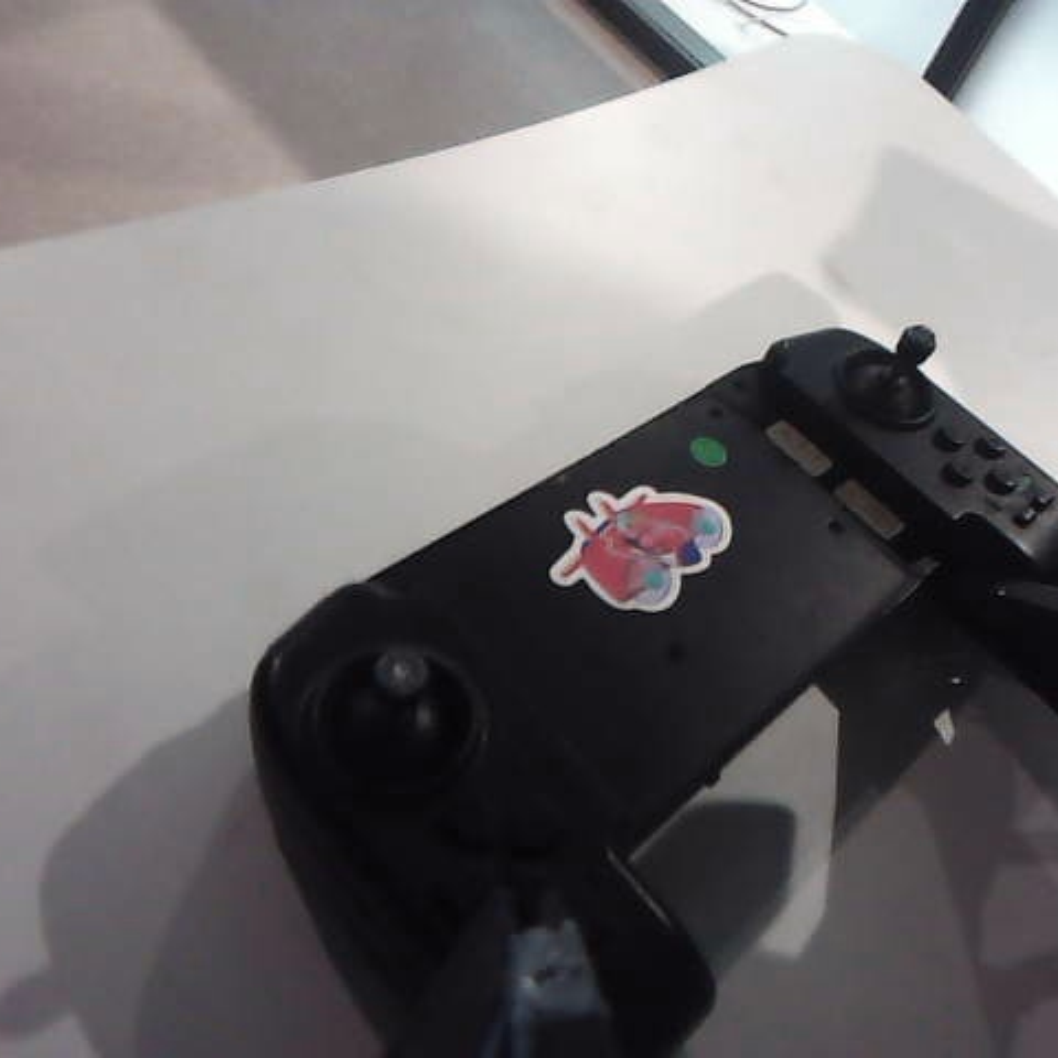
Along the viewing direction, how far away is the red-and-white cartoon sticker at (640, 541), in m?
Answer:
0.241 m
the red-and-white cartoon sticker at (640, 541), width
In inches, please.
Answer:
1.4 in
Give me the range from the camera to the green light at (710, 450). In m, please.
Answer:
0.266 m
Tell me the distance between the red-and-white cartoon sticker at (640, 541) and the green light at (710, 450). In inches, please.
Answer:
1.5 in
